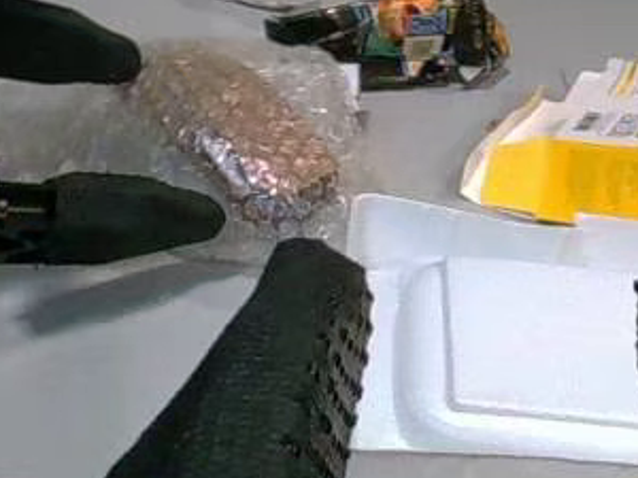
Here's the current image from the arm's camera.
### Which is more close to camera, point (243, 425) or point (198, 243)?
point (243, 425)

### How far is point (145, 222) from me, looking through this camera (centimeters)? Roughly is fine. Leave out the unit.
24

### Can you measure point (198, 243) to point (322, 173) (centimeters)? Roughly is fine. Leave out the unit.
4

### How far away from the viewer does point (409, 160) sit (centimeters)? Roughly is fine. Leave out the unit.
35

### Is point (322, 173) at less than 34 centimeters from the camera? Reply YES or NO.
YES

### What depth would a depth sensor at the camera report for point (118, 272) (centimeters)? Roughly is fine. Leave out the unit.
28

